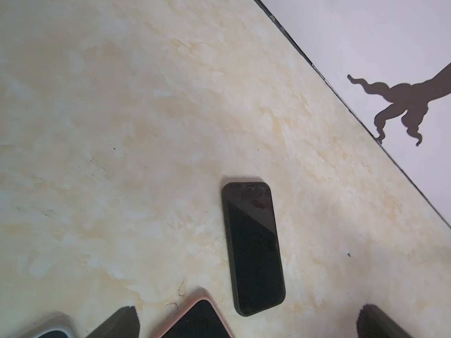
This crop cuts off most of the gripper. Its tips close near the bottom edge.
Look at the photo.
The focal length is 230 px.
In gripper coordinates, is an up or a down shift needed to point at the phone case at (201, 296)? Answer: Down
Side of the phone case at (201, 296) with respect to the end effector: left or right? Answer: Left
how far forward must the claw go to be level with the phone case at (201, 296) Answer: Roughly 0.119 m
